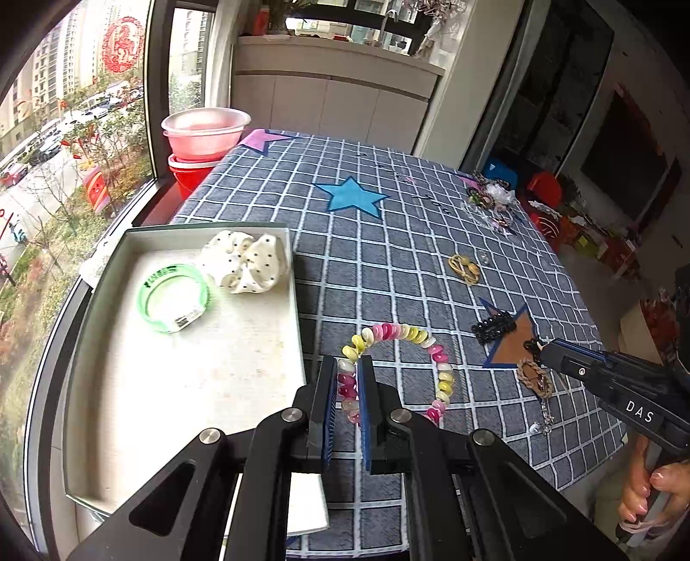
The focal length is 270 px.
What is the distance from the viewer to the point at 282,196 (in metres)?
0.38

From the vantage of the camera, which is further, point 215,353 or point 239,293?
point 239,293

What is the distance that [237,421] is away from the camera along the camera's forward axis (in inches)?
6.99

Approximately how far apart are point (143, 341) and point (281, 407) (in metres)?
0.14

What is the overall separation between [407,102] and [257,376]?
5.139ft

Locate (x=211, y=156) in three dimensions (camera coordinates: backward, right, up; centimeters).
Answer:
(-87.0, -55.6, 56.5)

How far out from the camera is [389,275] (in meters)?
0.32

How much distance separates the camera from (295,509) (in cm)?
14.6

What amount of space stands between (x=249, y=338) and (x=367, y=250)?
0.19m

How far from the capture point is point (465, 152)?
1.32 m

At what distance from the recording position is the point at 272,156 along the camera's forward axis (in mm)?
464

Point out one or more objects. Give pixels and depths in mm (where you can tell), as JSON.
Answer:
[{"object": "white tray", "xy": [181, 389], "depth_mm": 178}, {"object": "white dotted scrunchie", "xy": [246, 263], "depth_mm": 230}, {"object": "pink basin", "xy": [205, 130]}, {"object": "green bangle", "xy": [173, 298]}]

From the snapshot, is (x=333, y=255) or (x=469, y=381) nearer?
(x=469, y=381)

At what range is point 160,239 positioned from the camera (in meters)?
0.25

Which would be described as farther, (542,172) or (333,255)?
(542,172)

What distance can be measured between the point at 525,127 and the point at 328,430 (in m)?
2.22

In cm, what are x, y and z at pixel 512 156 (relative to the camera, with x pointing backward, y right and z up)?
(-151.8, 123.2, 104.5)

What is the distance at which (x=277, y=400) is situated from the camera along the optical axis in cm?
19.8
